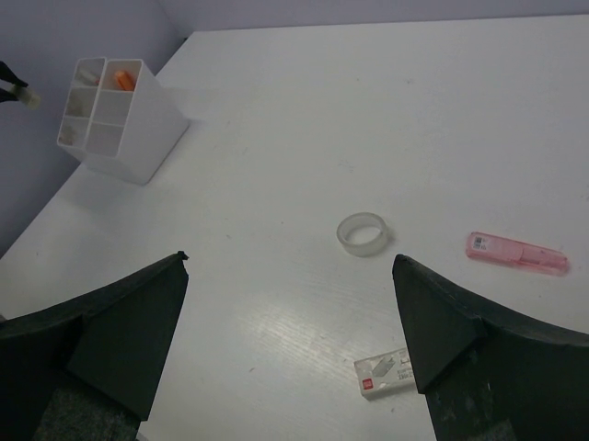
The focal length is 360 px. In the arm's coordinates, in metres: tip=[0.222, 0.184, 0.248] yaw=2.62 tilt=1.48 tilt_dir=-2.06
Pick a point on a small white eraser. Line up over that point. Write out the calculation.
Small white eraser: pixel (385, 372)
Where the gripper would land: (384, 371)
Error right in the picture ≈ 0.000 m
Error up in the picture ≈ -0.001 m
Picture right, in the arm's axes = (cos(yaw), sin(yaw)) = (cos(2.62), sin(2.62)) = (-0.867, 0.498)
Picture up, in the arm's axes = (-sin(yaw), cos(yaw)) = (-0.498, -0.867)
Move = error right · picture right + error up · picture up = 0.000 · (-0.867, 0.498) + (-0.001) · (-0.498, -0.867) = (0.000, 0.001) m
Goal = tip + move = (0.222, 0.184) + (0.000, 0.001) = (0.222, 0.185) m
Length of the move = √(0.000² + 0.001²) = 0.001 m
Lined up to begin with (within 0.02 m)? 0.001 < 0.02, so yes
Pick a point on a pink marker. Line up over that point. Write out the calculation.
Pink marker: pixel (485, 247)
Where the gripper would land: (384, 371)
Error right in the picture ≈ 0.110 m
Error up in the picture ≈ 0.105 m
Picture right, in the arm's axes = (cos(yaw), sin(yaw)) = (cos(2.62), sin(2.62)) = (-0.867, 0.498)
Picture up, in the arm's axes = (-sin(yaw), cos(yaw)) = (-0.498, -0.867)
Move = error right · picture right + error up · picture up = 0.110 · (-0.867, 0.498) + 0.105 · (-0.498, -0.867) = (-0.148, -0.036) m
Goal = tip + move = (0.222, 0.184) + (-0.148, -0.036) = (0.074, 0.148) m
Length of the move = √((-0.148)² + (-0.036)²) = 0.152 m
Lined up to begin with (within 0.02 m)? 0.152 ≥ 0.02, so no
